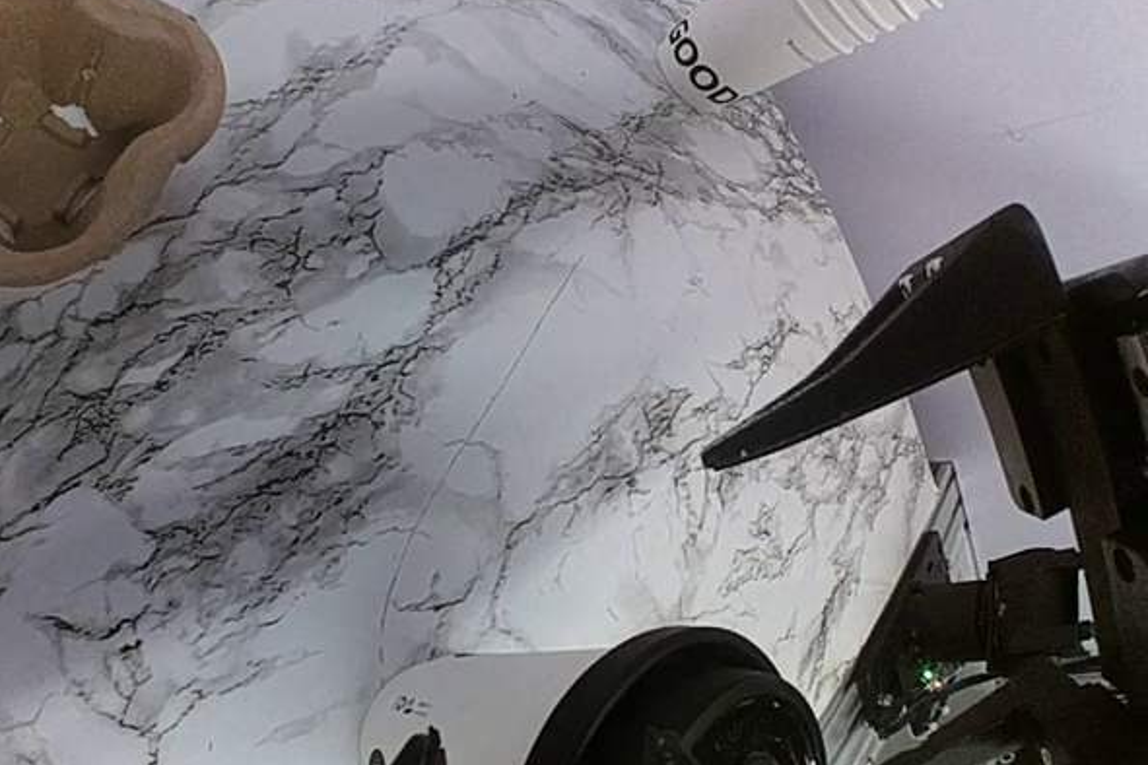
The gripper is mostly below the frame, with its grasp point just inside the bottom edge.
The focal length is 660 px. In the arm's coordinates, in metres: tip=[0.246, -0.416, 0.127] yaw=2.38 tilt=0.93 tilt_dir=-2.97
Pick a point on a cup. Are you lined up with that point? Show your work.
Cup: at (805, 2)
Spot straight below the gripper: (308, 681)
Gap right in the image ≈ 0.197 m
Gap up in the image ≈ 0.333 m
Image right, in the arm's axes = (cos(yaw), sin(yaw)) = (cos(2.38), sin(2.38)) = (-0.724, 0.690)
Image up, in the arm's axes = (-sin(yaw), cos(yaw)) = (-0.690, -0.724)
Move = gap right × image right + gap up × image up = 0.197 × (-0.724, 0.690) + 0.333 × (-0.690, -0.724) = (-0.372, -0.105) m
Goal = tip + move = (0.246, -0.416) + (-0.372, -0.105) = (-0.126, -0.521) m
Distance to move = √((-0.372)² + (-0.105)²) = 0.387 m
Lined up (within 0.02 m)? 0.387 ≥ 0.02, so no
